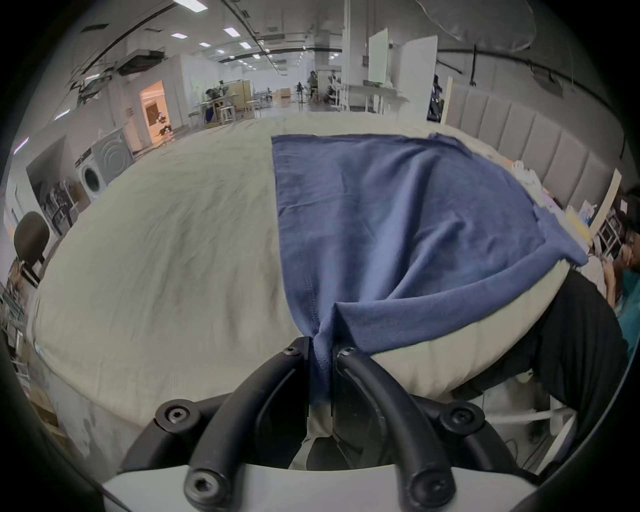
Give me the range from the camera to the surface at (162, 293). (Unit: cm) 12.8 centimeters.
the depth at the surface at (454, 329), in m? 0.113 meters.
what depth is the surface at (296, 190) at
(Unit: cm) 21.5 centimeters.
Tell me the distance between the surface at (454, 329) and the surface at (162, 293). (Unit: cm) 24.3 centimeters.
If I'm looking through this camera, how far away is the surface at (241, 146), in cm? 36.5 centimeters.
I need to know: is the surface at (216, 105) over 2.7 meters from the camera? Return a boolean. True
